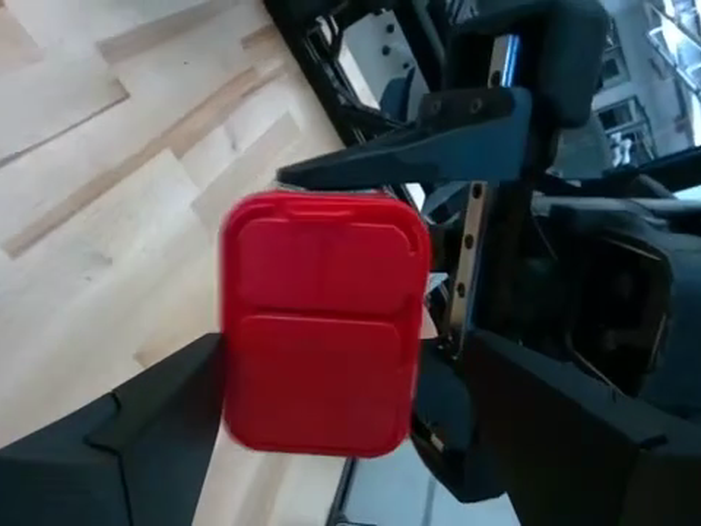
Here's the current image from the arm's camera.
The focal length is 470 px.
grip width for the red lid seen at <323, 316>: 4.5cm
the red lid seen at <323, 316> observed depth: 10.6cm
